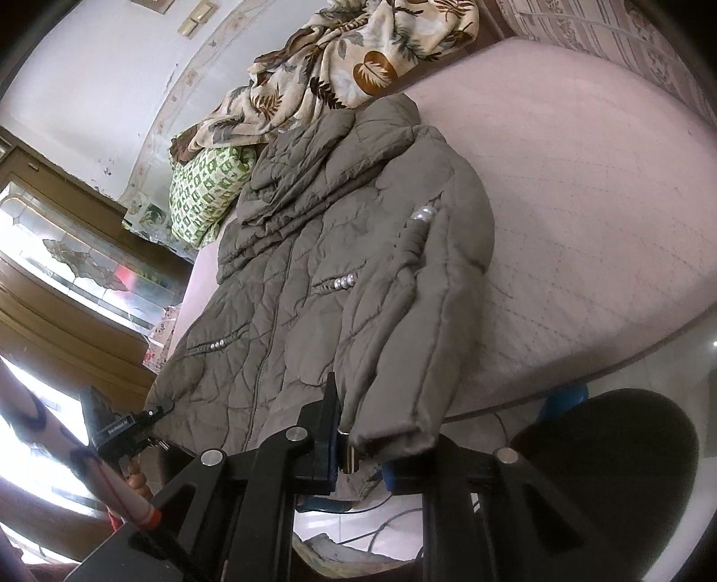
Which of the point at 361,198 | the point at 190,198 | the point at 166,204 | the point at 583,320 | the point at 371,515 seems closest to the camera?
the point at 583,320

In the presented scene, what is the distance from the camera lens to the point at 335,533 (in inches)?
22.98

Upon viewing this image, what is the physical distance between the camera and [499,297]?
0.20 m

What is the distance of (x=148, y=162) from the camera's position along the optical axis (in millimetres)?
940

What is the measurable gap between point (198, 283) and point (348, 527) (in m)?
0.90

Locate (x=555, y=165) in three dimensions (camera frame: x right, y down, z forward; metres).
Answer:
(0.198, -0.143, 0.191)

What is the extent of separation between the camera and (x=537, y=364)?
164 millimetres

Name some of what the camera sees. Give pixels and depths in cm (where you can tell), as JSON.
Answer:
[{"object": "jacket", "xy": [323, 278], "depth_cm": 28.6}, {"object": "black chair", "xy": [618, 474]}, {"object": "mattress", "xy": [604, 201]}]

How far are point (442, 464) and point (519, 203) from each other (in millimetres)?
239

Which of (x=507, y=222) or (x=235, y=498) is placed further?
(x=507, y=222)

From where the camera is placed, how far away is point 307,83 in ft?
1.82

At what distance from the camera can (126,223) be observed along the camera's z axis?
3.174 feet

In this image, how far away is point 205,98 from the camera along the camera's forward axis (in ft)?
2.44

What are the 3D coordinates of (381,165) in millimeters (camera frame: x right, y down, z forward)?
(34, -185, 319)

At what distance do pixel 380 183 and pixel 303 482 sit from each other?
31.1 centimetres

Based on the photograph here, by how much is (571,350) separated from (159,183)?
1635mm

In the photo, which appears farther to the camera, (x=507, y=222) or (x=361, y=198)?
(x=361, y=198)

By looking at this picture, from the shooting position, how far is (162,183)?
1.06 meters
